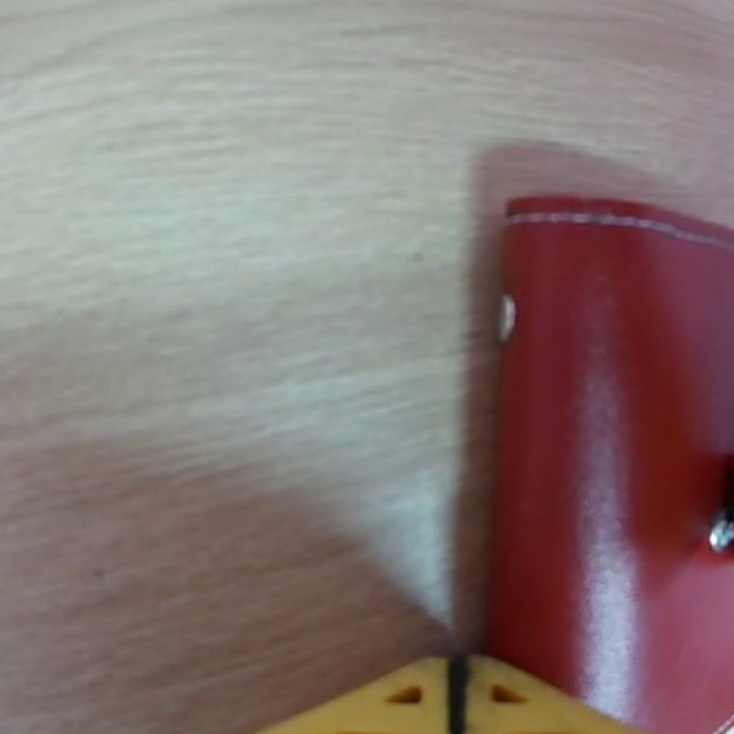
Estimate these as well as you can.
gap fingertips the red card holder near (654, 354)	2 inches.
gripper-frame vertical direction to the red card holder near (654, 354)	Up.
